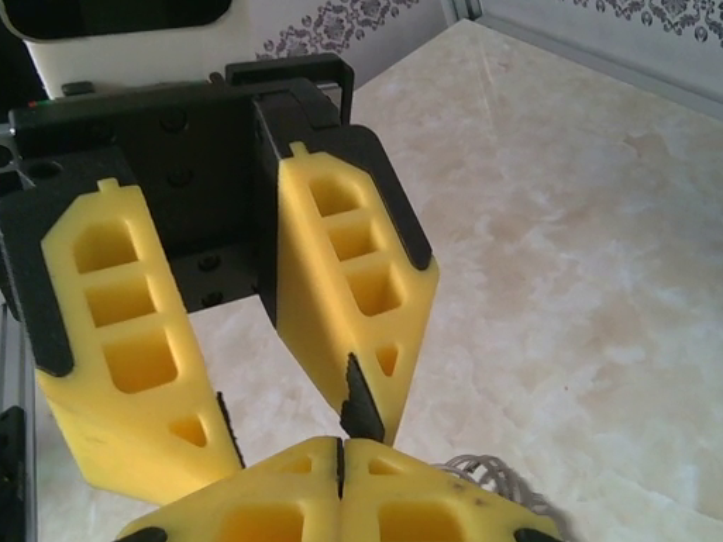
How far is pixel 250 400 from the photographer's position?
0.489m

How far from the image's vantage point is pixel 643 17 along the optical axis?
0.547m

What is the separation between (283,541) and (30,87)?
0.641 ft

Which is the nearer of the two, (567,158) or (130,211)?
(130,211)

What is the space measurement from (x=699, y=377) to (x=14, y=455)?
605 mm

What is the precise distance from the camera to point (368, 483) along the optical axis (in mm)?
75

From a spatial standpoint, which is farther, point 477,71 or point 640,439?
point 477,71

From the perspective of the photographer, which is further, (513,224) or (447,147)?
(447,147)

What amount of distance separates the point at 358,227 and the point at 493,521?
68mm

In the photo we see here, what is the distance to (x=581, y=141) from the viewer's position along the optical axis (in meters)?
0.534

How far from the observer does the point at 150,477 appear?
9.3 cm

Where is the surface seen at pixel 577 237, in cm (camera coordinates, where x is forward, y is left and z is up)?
(46.8, -18.0, 2.8)

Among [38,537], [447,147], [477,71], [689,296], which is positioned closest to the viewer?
[689,296]

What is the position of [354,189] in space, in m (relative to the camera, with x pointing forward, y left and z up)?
(0.123, 0.002, 0.018)

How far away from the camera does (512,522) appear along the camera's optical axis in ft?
0.215

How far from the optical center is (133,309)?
0.102 m

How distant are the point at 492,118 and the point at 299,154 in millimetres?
526

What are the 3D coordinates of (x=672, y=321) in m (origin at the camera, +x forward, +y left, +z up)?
(0.395, -0.218, -0.035)

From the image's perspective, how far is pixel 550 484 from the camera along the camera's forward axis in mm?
359

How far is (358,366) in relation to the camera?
0.344 feet

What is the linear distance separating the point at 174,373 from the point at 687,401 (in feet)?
1.180

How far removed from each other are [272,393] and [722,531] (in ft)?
1.073

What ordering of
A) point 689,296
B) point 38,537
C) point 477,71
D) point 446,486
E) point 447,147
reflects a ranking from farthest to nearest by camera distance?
point 477,71, point 447,147, point 38,537, point 689,296, point 446,486
